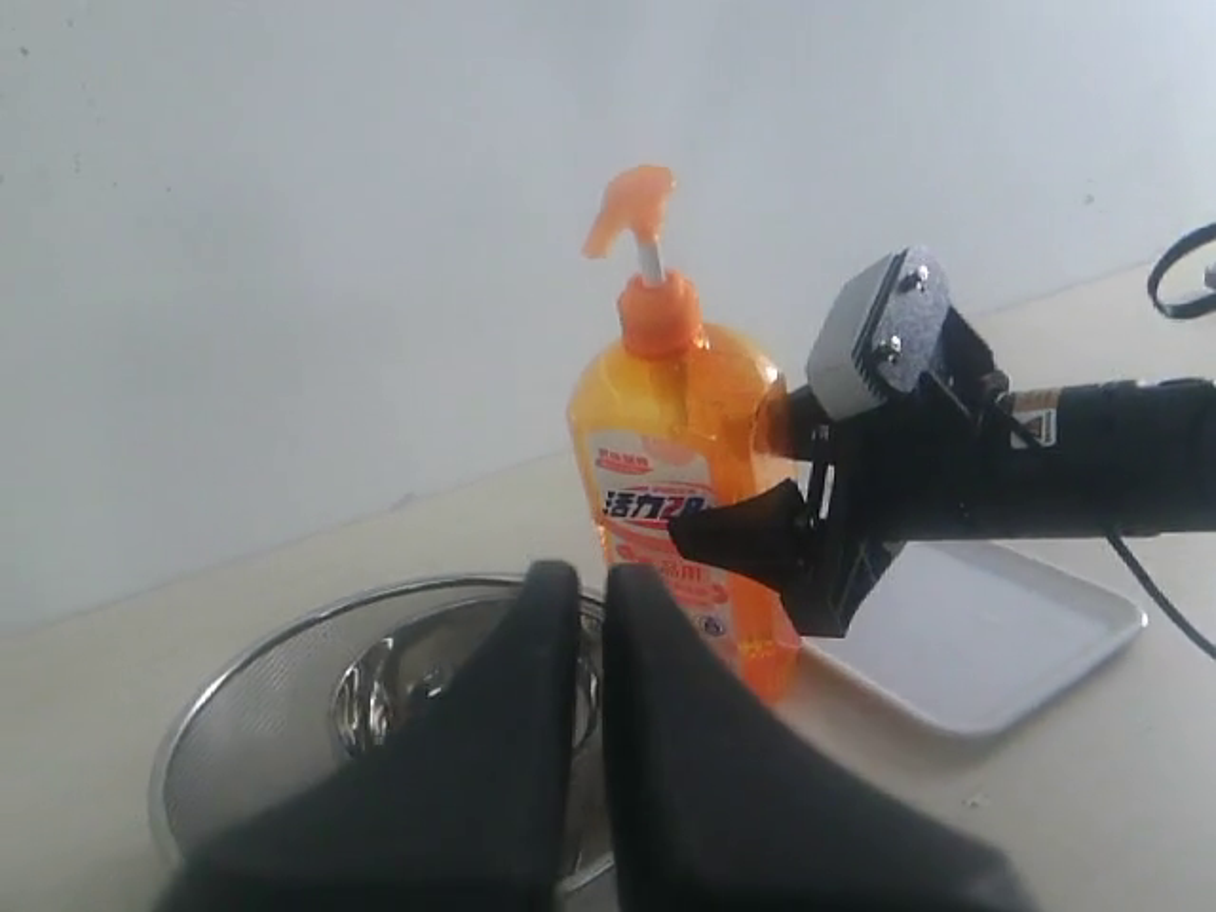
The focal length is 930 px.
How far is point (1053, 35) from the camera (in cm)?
100.5
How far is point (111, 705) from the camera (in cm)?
51.0
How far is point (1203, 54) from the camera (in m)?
1.198
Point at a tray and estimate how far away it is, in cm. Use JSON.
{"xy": [973, 631], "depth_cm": 53.0}
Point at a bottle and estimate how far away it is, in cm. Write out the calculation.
Position in the image: (669, 407)
Opposite edges: (577, 448), (766, 427)
Size in pixels = √((766 - 577)² + (448 - 427)²) = 190 px
Physical size ≈ 8.7 cm
Distance = focal length × physical size / size in pixels = 930 × 8.7 / 190 = 42.6 cm
